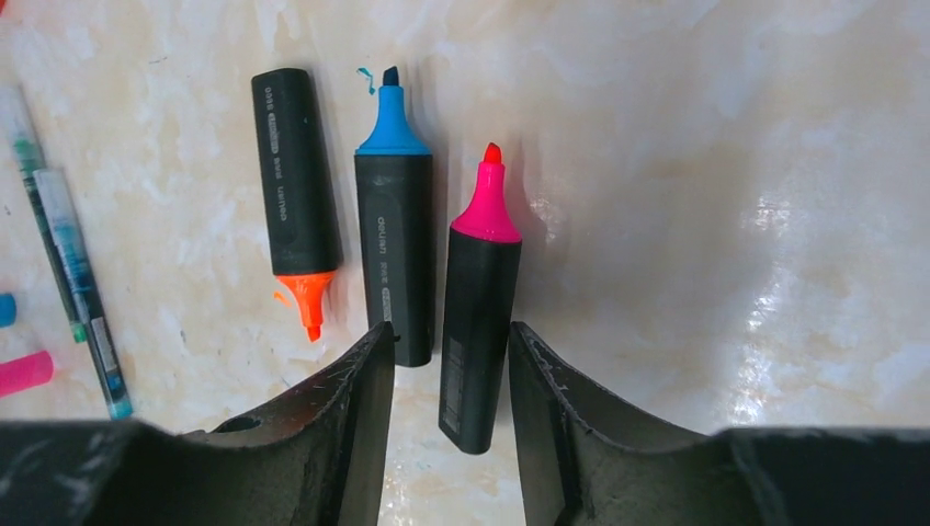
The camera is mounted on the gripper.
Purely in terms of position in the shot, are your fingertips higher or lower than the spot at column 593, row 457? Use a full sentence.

The fingertips are higher in the shot.

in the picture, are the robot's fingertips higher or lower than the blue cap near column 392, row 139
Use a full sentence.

In the picture, the robot's fingertips appear lower than the blue cap near column 392, row 139.

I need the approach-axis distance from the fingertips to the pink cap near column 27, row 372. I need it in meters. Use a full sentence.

Counting only the direction the gripper points, the pink cap near column 27, row 372 is ahead of the jaw tips by 0.056 meters.

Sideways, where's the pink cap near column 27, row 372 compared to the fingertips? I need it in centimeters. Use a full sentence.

To be in line with the pink cap near column 27, row 372, the fingertips should slide 26.4 centimeters left.

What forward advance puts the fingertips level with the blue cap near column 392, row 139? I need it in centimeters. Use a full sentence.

The along-axis distance from the fingertips to the blue cap near column 392, row 139 works out to 4.7 centimeters.

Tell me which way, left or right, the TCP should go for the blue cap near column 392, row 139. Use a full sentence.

Relative to my fingers, the blue cap near column 392, row 139 is on my left.

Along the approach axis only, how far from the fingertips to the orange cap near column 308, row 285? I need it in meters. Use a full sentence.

Moving straight along its axis, the tool tip reaches the level of the orange cap near column 308, row 285 after 0.028 meters.

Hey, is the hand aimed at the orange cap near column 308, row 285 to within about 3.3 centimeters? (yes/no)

No

